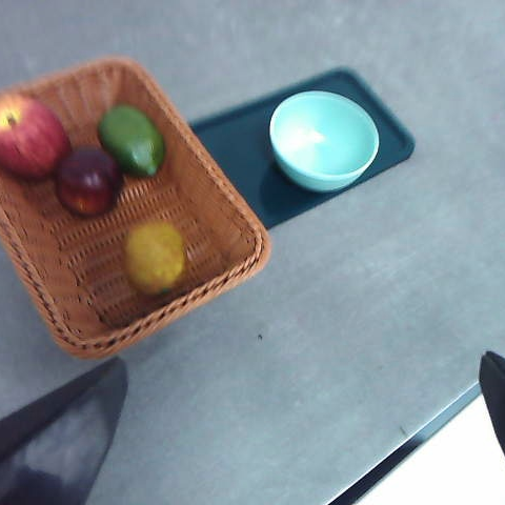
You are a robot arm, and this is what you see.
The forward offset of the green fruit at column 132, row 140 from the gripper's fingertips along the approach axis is 37.0 cm.
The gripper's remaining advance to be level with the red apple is 33.5 cm.
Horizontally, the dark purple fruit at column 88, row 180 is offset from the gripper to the left.
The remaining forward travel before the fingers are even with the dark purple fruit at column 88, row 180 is 32.5 cm.
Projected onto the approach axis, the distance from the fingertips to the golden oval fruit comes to 28.6 cm.
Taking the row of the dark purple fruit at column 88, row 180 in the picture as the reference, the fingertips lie below it.
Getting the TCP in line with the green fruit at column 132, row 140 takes 17.0 cm to the left and 1.0 cm up.
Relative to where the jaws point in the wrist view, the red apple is 1.9 cm up.
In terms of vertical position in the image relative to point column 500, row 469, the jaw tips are further up.
